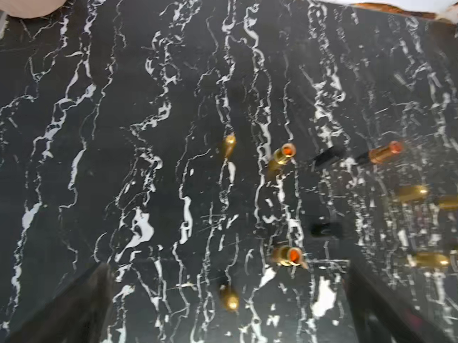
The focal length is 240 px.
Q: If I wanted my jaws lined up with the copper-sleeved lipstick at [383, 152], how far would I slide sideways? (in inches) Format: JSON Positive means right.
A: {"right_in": 7.8}
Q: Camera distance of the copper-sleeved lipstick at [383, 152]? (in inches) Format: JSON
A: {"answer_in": 12.3}
